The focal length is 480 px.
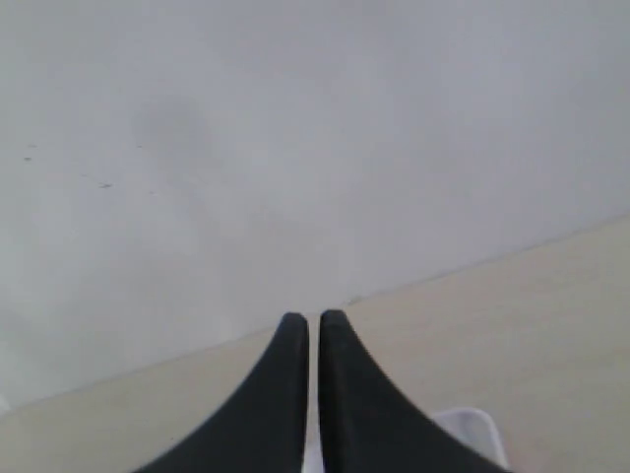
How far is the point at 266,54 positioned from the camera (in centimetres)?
59.0

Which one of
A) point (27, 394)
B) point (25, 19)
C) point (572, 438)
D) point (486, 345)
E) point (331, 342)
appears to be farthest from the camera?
point (27, 394)

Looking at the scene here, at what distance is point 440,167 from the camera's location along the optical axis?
0.622 meters

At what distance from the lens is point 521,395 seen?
432mm

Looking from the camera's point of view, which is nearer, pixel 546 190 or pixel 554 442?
pixel 554 442

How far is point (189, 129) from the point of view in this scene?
2.082 feet

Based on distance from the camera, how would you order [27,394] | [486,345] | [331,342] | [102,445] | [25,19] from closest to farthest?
[331,342] < [486,345] < [25,19] < [102,445] < [27,394]

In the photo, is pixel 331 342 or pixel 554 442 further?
pixel 554 442

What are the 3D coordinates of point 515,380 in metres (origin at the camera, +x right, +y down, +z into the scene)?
(0.186, 0.153, 0.453)

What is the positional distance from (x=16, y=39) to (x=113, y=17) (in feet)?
0.437

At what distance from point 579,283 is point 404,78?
30.7cm

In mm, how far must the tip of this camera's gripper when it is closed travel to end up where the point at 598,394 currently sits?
376

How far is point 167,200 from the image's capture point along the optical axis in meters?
0.674

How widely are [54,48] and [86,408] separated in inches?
22.59

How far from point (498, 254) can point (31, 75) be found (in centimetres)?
65.3

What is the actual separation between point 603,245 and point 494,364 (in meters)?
0.233

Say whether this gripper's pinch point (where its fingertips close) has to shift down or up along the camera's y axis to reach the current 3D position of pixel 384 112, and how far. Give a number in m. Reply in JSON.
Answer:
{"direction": "up", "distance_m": 0.159}

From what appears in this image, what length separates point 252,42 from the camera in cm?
58.6

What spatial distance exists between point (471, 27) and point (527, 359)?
1.193ft

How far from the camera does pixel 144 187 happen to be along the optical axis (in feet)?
2.200

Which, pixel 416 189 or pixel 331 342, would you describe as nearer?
pixel 331 342

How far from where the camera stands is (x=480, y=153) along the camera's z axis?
61.1cm

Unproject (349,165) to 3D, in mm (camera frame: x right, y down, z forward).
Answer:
(47, -66, 632)

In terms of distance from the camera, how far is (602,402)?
1.267 ft

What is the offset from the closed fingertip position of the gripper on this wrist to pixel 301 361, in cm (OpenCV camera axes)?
(-0.2, -0.4, -2.7)

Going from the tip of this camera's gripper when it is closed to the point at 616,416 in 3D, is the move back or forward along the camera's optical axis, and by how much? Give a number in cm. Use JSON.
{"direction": "forward", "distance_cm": 24.8}

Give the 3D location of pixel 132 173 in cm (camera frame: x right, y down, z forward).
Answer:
(-24.7, -5.7, 66.5)
